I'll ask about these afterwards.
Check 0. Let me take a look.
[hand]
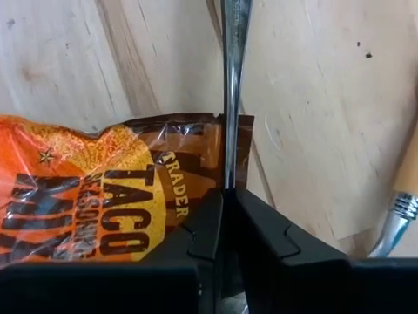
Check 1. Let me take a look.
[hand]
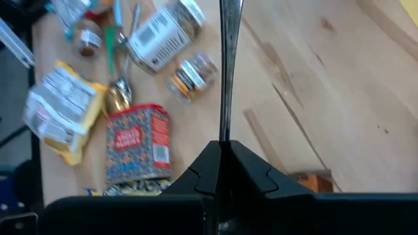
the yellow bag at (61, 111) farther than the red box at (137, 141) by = 62 millimetres
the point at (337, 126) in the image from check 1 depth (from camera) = 204 millimetres
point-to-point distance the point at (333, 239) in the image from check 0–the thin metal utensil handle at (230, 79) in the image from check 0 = 84 millimetres
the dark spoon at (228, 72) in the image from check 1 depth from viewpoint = 105 millimetres
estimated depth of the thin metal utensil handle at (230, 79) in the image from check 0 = 106 millimetres
